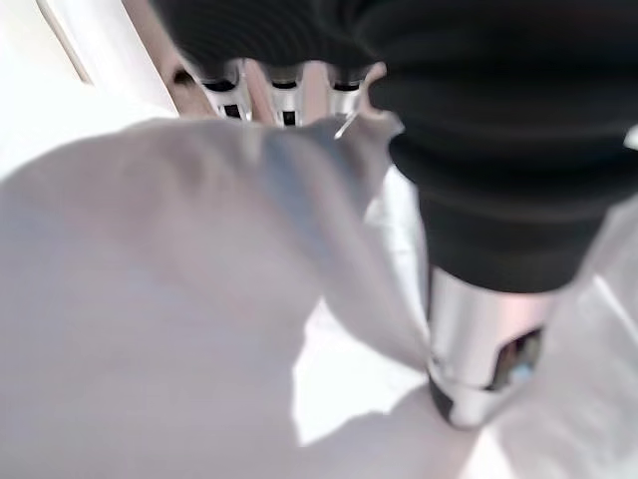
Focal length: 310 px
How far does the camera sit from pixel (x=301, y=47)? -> 7 cm
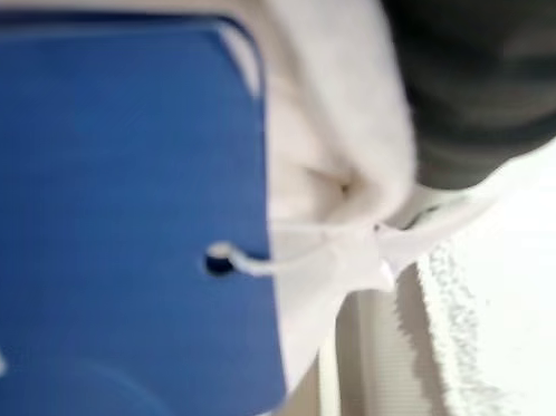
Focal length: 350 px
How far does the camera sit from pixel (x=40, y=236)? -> 7 cm
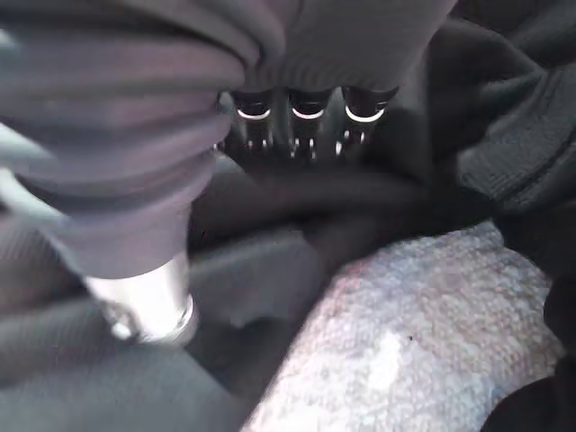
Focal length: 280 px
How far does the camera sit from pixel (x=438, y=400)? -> 11 cm
